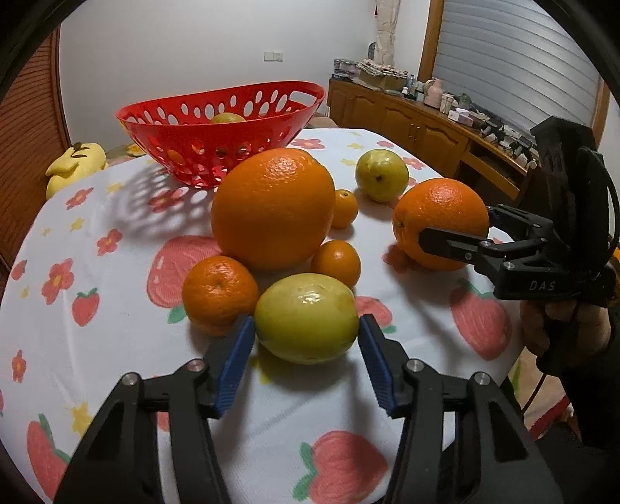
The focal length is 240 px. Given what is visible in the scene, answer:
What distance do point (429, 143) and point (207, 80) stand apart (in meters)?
1.75

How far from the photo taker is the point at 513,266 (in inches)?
3.48

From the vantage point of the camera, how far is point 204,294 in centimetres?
11.2

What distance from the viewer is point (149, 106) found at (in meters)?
0.22

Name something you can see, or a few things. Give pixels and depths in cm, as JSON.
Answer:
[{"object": "green-yellow fruit", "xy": [306, 318], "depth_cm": 10.4}, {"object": "tablecloth", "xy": [116, 348], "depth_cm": 11.2}, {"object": "red basket", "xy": [221, 128], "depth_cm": 15.3}]

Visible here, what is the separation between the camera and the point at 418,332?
15.0cm

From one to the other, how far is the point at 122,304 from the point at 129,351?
0.04m

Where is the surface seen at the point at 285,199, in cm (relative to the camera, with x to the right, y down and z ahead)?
(-1.2, -3.1, 12.5)

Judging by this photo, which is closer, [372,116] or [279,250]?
[279,250]

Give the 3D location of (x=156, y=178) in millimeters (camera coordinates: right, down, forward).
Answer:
(-196, -102, 253)

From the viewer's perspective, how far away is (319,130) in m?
0.41

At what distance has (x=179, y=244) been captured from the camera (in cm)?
18.2

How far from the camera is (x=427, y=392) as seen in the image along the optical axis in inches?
2.41

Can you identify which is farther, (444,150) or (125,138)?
(125,138)

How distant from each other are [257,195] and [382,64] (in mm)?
2127

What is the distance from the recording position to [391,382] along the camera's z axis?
71mm

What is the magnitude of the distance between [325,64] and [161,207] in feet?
7.68

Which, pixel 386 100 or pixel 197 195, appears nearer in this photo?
pixel 197 195
